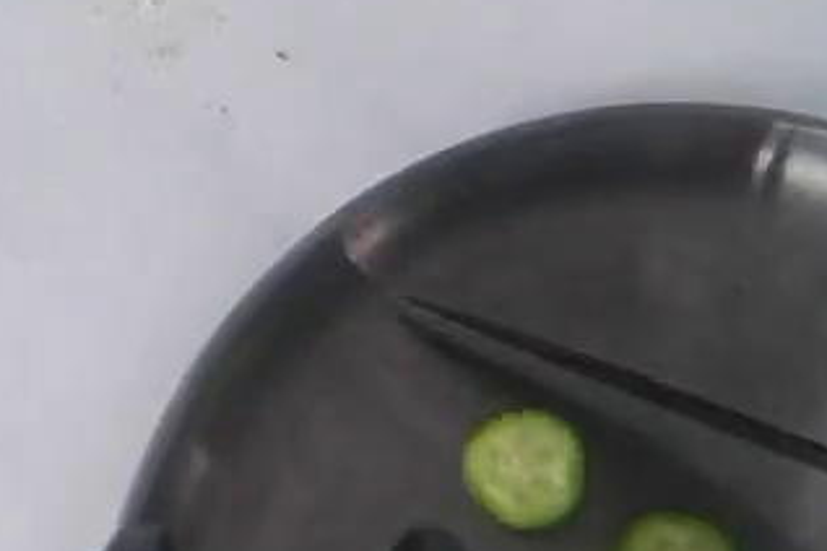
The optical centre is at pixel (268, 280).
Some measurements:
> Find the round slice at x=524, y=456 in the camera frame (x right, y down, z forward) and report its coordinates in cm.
[5.2, 3.6, 26.1]
